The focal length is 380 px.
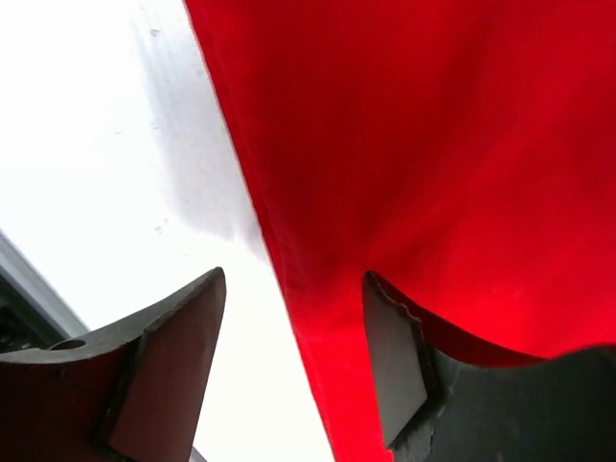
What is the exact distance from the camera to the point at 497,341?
0.173 metres

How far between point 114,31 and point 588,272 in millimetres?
187

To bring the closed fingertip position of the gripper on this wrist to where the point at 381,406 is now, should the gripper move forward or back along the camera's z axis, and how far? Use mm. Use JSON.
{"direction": "back", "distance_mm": 39}

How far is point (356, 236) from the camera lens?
14.7cm

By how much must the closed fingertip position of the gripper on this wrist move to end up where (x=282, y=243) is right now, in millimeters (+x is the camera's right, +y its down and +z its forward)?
(-4, -14, 8)

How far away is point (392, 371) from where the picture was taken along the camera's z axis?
0.097 meters

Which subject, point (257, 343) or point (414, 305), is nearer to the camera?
point (414, 305)

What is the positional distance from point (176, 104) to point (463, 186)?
103 mm

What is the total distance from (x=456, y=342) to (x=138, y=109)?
129 millimetres

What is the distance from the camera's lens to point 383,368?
10.8 centimetres

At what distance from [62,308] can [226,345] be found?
0.118 meters

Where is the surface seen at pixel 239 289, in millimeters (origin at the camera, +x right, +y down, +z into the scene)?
(-36, 27, 195)

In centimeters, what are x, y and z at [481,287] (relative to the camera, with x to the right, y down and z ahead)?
(7.2, 2.1, 15.6)

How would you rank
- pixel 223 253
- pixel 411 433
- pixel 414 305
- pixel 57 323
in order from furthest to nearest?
pixel 57 323 > pixel 223 253 > pixel 414 305 > pixel 411 433

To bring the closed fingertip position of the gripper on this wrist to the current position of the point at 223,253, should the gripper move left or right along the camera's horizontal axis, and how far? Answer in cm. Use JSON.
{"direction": "left", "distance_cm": 3.4}

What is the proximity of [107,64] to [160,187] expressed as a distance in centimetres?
5.0

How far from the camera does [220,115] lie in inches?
5.11

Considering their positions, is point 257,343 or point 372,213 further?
point 257,343

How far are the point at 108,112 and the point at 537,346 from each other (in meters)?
0.207

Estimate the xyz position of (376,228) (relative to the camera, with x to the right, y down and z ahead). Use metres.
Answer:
(0.026, -0.003, 0.144)

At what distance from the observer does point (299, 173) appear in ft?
0.441

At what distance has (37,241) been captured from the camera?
0.205 m

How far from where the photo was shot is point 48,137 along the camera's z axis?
15.4cm

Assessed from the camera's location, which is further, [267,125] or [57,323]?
[57,323]

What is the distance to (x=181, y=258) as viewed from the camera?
18.8cm

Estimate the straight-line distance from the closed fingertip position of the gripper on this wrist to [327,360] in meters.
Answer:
0.068

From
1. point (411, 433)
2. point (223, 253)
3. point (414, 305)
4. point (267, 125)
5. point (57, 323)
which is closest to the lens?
point (411, 433)
